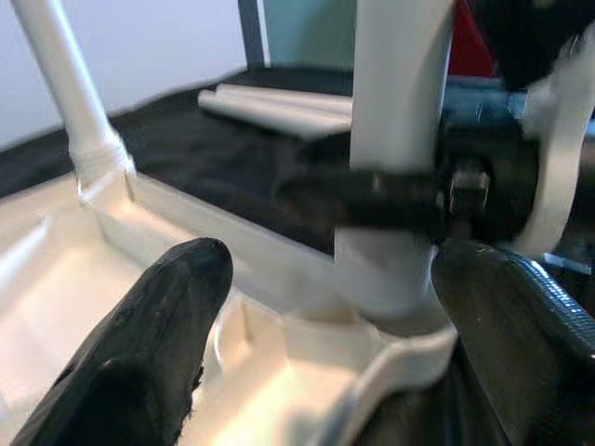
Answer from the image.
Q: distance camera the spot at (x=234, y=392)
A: Approximately 18.3 cm
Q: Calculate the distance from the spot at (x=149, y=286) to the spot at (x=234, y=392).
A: Approximately 13.4 cm
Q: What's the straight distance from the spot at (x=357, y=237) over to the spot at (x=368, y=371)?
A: Approximately 6.0 cm
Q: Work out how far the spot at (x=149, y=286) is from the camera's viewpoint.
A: Approximately 7.0 cm
